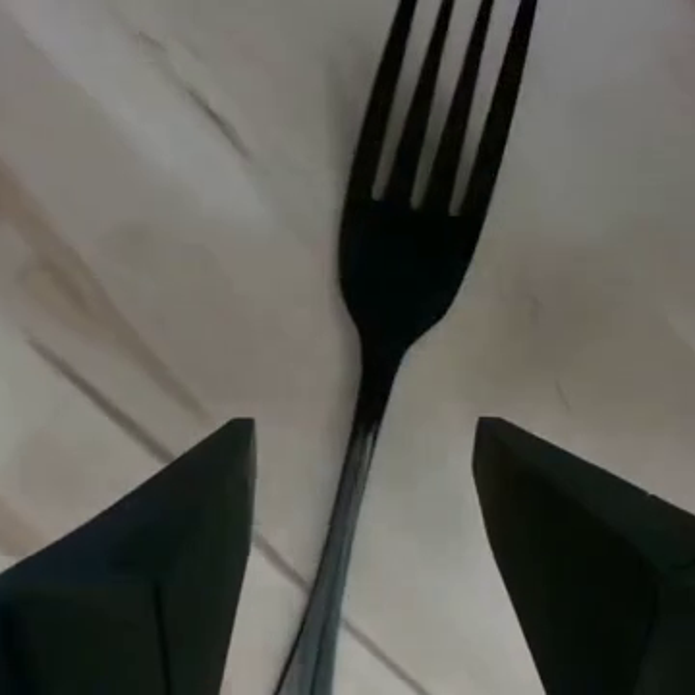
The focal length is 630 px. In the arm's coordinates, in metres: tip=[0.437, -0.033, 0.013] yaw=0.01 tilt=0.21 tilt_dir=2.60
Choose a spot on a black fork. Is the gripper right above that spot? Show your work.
Black fork: pixel (412, 213)
Going straight down, the gripper lands at: (385, 428)
Error right in the image ~ 0.004 m
Error up in the image ~ 0.040 m
Image right, in the arm's axes = (cos(yaw), sin(yaw)) = (cos(0.01), sin(0.01)) = (1.000, 0.010)
Image up, in the arm's axes = (-sin(yaw), cos(yaw)) = (-0.010, 1.000)
Move = error right * image right + error up * image up = 0.004 * (1.000, 0.010) + 0.040 * (-0.010, 1.000) = (0.004, 0.040) m
Target = tip + move = (0.437, -0.033) + (0.004, 0.040) = (0.441, 0.007) m
Length of the move = sqrt(0.004**2 + 0.040**2) = 0.040 m
Lined up (within 0.02 m)? 0.040 >= 0.02, so no
